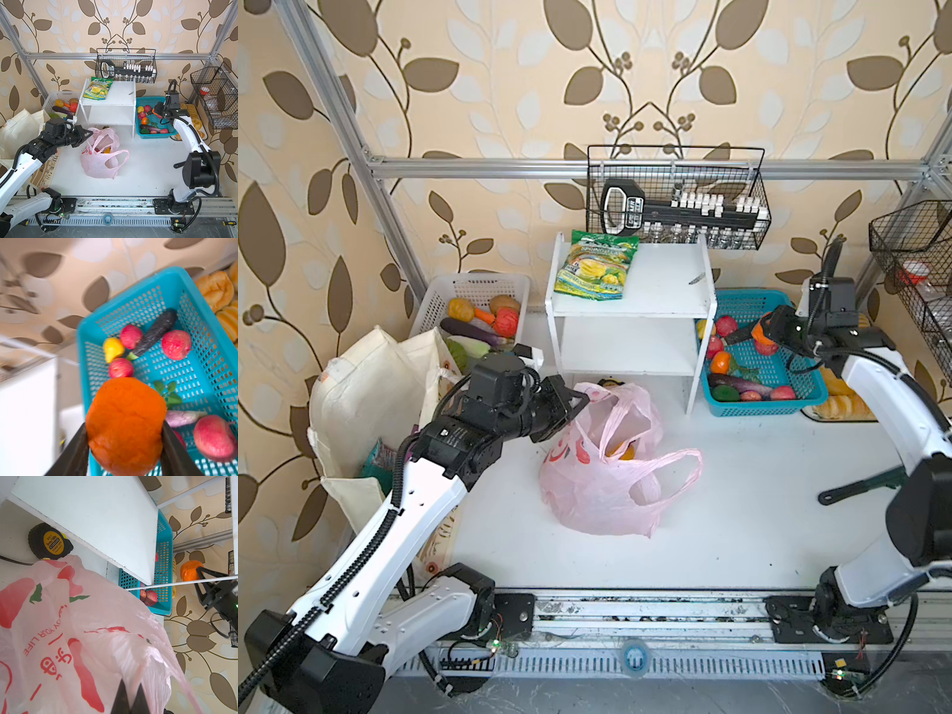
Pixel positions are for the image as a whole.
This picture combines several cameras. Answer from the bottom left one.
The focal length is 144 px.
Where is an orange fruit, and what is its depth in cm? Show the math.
Location: (188, 574)
Opposite edges: (191, 560), (191, 580)
Span in pixels = 580 − 560 = 20 px
Physical span ≈ 6.1 cm
Depth = focal length × physical span / span in pixels = 144 × 6.1 / 20 = 43.9 cm
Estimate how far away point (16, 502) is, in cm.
13.8
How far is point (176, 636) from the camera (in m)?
0.81
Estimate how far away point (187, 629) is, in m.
0.78
